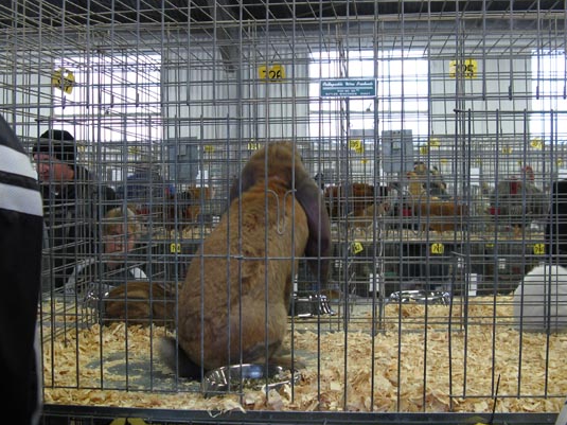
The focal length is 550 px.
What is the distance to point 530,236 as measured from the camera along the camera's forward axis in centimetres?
590

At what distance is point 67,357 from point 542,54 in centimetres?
297

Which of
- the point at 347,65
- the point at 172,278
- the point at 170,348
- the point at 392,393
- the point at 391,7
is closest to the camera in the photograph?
the point at 392,393

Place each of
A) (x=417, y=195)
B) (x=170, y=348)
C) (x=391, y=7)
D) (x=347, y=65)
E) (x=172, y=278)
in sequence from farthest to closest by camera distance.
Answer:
1. (x=391, y=7)
2. (x=417, y=195)
3. (x=172, y=278)
4. (x=347, y=65)
5. (x=170, y=348)

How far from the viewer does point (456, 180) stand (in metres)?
2.29

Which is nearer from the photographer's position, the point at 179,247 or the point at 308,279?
the point at 179,247

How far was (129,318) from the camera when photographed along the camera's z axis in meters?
3.37

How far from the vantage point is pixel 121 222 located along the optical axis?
329 centimetres

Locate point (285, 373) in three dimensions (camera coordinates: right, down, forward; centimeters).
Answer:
(1, 79, 267)

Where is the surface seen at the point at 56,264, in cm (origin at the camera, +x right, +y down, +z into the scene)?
(-180, 41, 433)

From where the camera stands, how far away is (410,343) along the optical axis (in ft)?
10.7

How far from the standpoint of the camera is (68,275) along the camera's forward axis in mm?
3677

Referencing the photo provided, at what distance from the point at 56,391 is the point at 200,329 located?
2.26ft

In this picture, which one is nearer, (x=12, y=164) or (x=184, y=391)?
(x=12, y=164)

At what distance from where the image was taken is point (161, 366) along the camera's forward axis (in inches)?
115

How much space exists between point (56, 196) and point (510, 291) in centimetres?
421

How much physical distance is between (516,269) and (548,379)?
4.38m

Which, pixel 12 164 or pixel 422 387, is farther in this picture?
pixel 422 387

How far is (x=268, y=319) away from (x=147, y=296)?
118 cm

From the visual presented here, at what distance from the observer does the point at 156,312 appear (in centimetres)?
375

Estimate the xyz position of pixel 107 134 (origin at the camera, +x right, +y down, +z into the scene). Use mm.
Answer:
(-1955, -870, 6088)

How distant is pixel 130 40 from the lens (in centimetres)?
661

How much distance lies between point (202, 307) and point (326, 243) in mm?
1487
